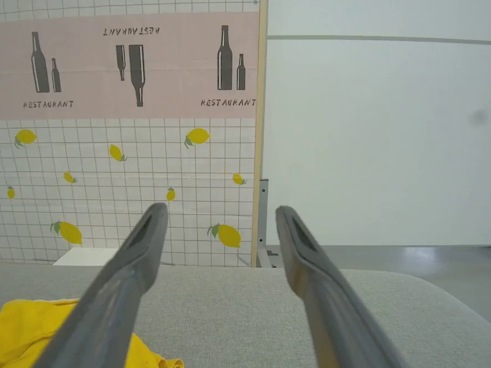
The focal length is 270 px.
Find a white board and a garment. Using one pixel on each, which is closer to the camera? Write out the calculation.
White board: at (411, 123), depth ~ 98.2 cm
Garment: at (15, 334), depth ~ 22.1 cm
Comparison: 22.1 < 98.2
Closer to the camera: garment
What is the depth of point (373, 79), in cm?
95.4
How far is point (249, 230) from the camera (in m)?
0.941
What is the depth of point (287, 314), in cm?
35.5
